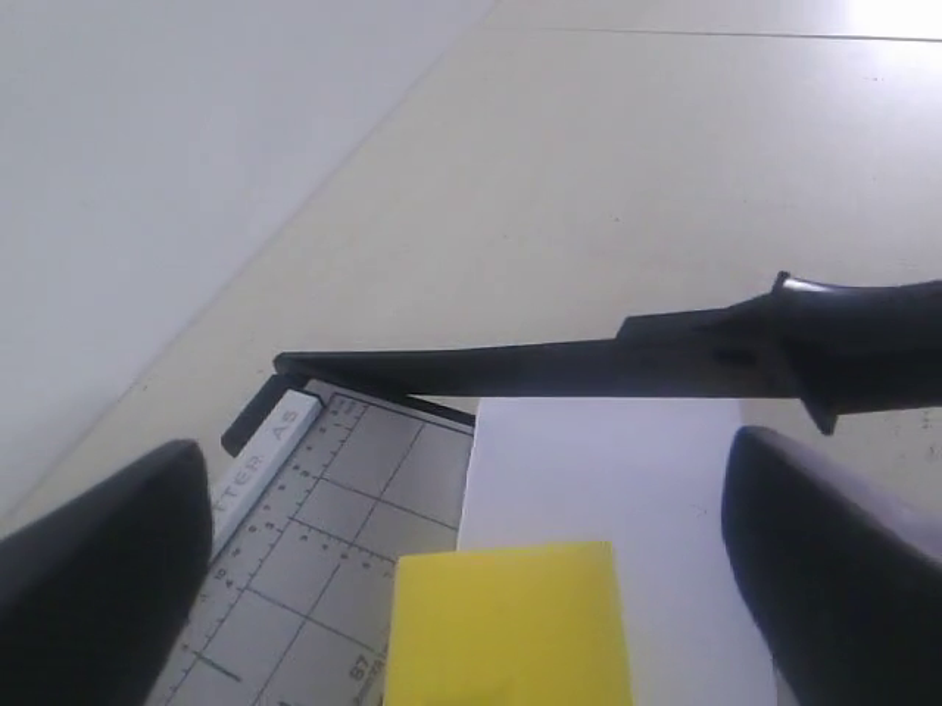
Of the yellow cube at (508, 625) and the cutter blade at (530, 369), the one closer to the gripper's fingertips is the yellow cube.
The white paper at (604, 487) is located 16.5 centimetres from the end effector's fingertips.
